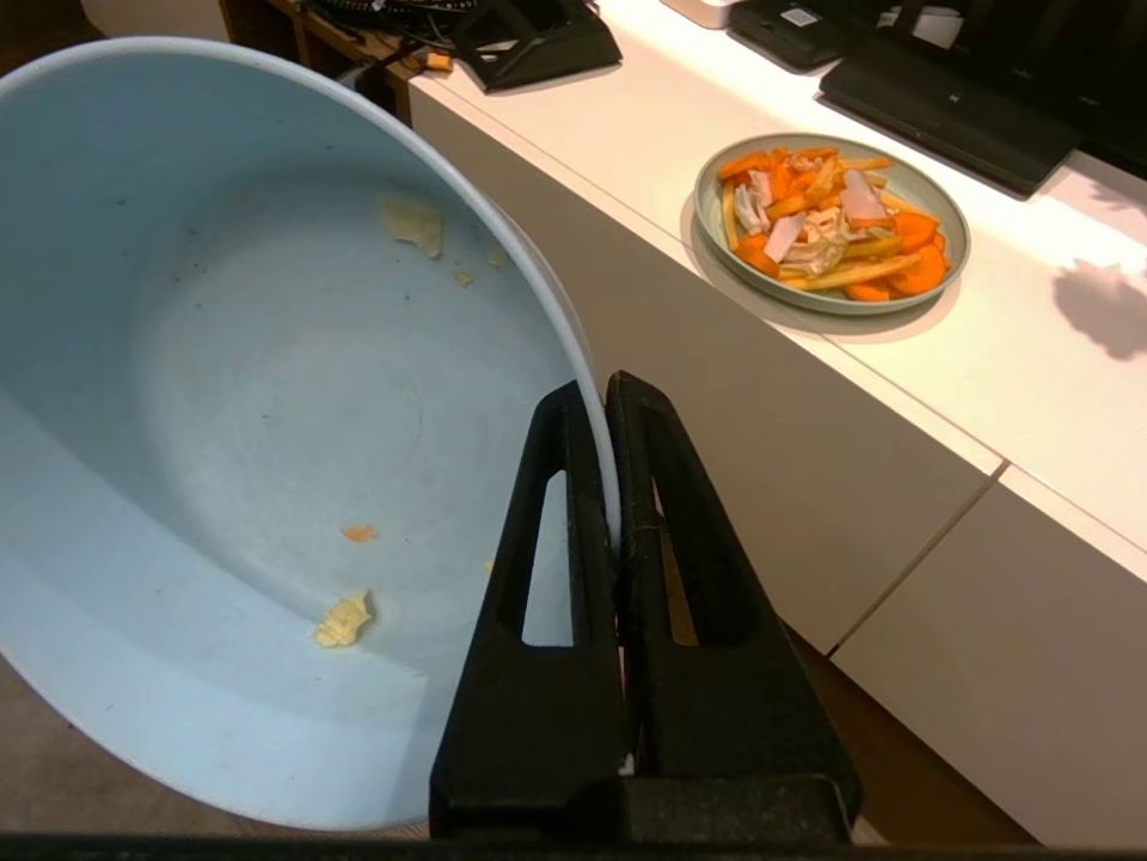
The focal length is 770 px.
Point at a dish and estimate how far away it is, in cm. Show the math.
Pixel: (889, 252)
Endpoints: (695, 194), (966, 255)
Span in the image = √((966 − 695)² + (255 − 194)²) = 278 px
Physical span ≈ 19.6 cm
Distance = focal length × physical span ÷ span in the image = 770 × 19.6 ÷ 278 = 54.3 cm
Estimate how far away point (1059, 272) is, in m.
0.571
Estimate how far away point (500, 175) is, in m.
0.674
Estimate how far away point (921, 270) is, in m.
0.523
